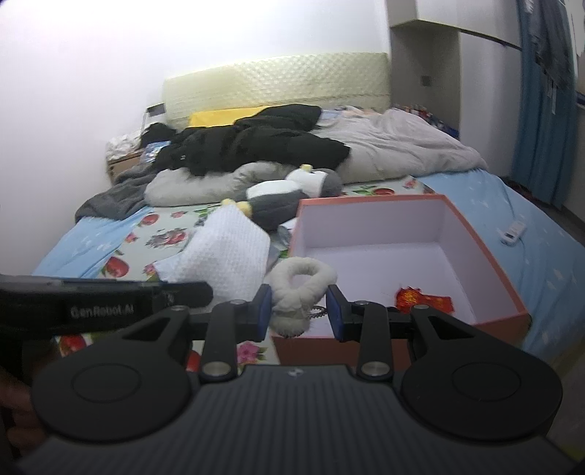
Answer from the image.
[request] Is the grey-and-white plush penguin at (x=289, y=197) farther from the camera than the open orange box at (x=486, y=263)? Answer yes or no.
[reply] Yes
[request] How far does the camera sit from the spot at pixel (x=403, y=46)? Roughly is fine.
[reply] About 1728 mm
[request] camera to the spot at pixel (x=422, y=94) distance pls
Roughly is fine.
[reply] About 1944 mm
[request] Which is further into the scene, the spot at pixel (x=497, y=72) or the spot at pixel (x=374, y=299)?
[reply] The spot at pixel (x=497, y=72)
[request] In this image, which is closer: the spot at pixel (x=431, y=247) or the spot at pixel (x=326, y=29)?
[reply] The spot at pixel (x=431, y=247)
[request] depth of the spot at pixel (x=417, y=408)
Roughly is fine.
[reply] About 46 mm
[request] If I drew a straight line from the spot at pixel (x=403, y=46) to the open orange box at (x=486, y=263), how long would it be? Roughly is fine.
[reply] About 2157 mm
